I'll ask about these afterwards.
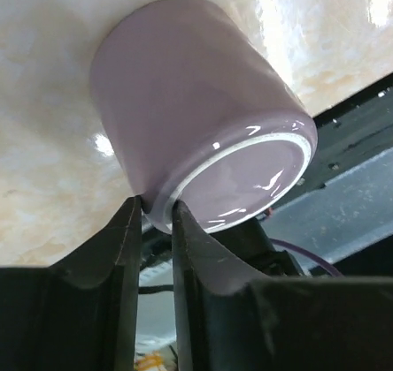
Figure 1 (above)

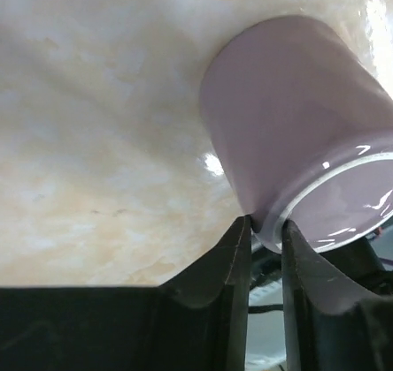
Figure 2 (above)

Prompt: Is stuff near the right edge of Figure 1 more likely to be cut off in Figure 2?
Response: yes

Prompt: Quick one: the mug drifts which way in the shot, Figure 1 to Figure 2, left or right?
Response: right

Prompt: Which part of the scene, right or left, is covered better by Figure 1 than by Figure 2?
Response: right

